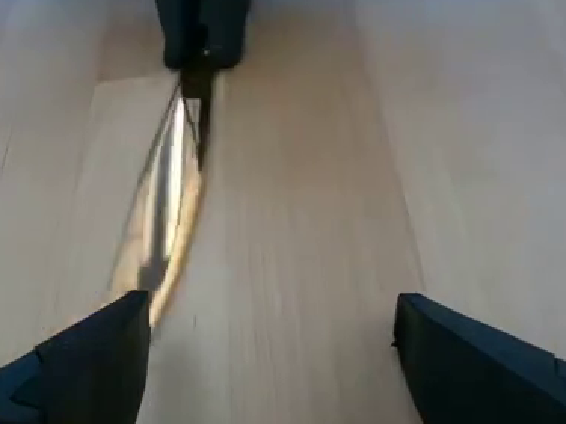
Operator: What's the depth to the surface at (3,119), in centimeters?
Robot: 16.3 cm.
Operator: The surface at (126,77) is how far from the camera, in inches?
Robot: 6.6 in.
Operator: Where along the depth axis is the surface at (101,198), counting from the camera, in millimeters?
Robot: 140 mm.
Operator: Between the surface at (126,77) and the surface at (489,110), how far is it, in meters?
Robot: 0.116 m.
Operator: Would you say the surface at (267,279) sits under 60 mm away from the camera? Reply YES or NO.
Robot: NO.
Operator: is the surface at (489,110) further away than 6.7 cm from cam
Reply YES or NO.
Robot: YES.
